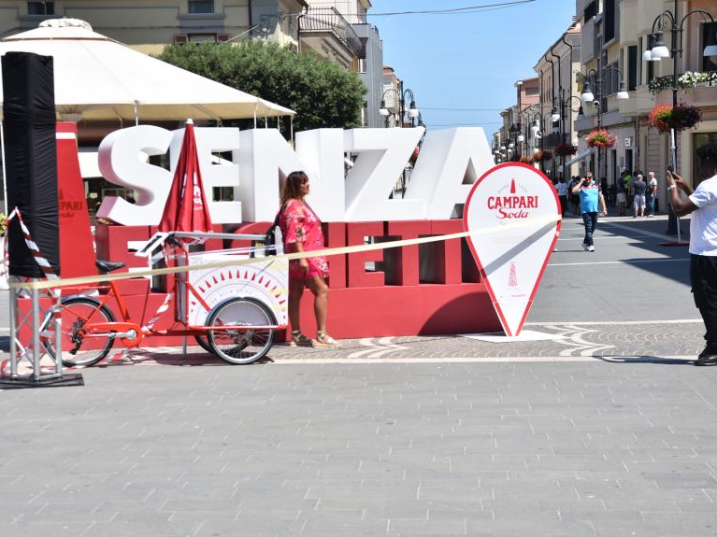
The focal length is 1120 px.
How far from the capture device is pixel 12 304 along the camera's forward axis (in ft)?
28.1

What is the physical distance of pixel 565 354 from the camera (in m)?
9.59

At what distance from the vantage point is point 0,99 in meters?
16.5

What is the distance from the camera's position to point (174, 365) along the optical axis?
9.40m

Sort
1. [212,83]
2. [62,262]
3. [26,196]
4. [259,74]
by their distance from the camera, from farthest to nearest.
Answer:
1. [259,74]
2. [212,83]
3. [62,262]
4. [26,196]

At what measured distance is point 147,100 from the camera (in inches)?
693

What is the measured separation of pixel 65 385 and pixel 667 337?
18.0 ft

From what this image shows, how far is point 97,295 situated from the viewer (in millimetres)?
9634

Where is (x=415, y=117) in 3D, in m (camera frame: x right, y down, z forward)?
(2.32, -6.16, 45.72)

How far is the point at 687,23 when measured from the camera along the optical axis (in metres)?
42.9

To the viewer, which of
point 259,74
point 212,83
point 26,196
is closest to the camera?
point 26,196

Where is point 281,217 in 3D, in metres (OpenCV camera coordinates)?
(-0.68, -0.46, 10.02)

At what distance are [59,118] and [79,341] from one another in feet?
44.7

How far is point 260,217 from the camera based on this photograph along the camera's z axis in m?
11.0

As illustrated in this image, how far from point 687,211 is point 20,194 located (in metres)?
5.12

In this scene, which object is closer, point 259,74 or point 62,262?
point 62,262

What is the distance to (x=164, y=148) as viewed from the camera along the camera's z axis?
10.9 metres

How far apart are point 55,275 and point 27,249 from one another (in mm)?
314

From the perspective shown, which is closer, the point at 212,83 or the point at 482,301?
the point at 482,301

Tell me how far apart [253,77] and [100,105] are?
23.8 meters

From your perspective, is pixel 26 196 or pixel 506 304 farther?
pixel 506 304

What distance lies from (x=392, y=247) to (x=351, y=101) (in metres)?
34.1

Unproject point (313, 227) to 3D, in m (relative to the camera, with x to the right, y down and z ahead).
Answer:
(-0.40, -0.37, 10.05)
